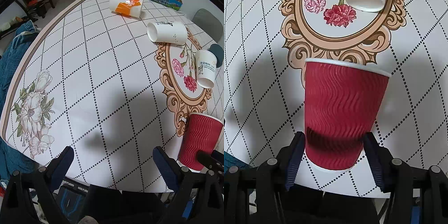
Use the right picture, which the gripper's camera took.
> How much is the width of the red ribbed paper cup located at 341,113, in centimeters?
I'd put it at 6.2 centimeters.
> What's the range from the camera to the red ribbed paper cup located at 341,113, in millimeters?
102 millimeters or so.
